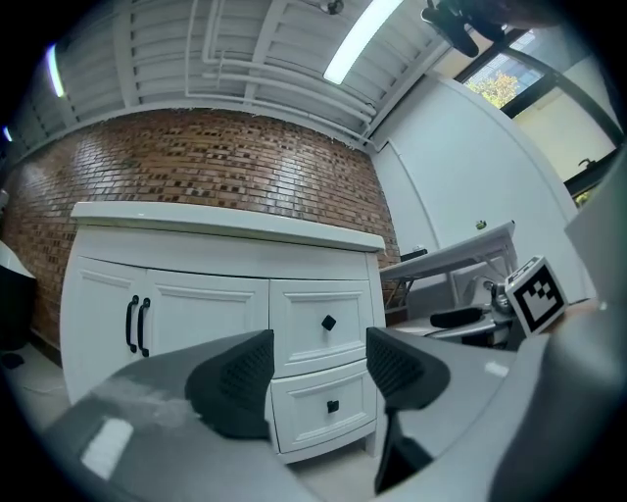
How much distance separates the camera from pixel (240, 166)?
about 0.924 m
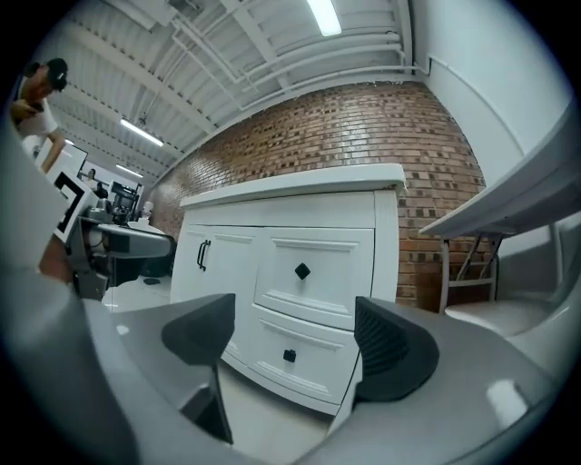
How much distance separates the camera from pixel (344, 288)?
about 0.268 m
